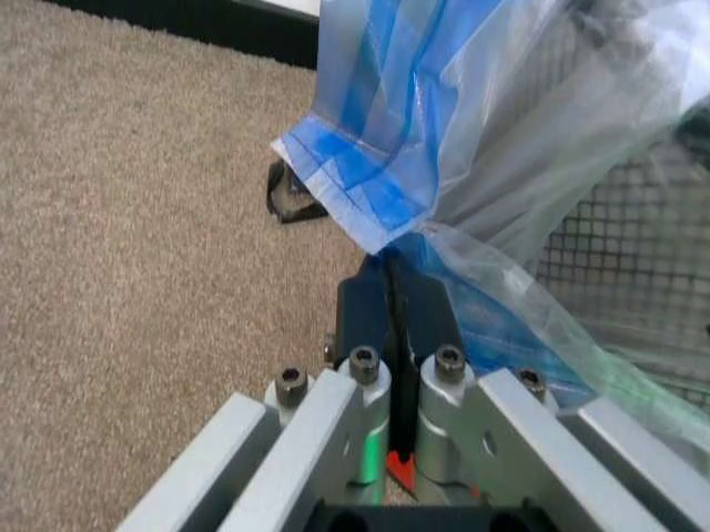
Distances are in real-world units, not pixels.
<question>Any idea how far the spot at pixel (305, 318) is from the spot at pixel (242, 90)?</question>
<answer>~8.4 in</answer>
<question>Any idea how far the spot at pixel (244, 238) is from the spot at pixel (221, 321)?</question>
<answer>~2.5 in</answer>
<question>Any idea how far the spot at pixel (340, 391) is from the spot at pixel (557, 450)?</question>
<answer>~1.6 in</answer>
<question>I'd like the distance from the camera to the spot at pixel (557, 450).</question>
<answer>I'd say 2.4 in.</answer>
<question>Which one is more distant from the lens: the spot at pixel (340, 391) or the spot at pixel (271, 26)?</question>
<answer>Farther: the spot at pixel (271, 26)</answer>
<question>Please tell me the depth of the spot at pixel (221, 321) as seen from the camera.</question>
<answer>Estimated at 11.5 in.</answer>
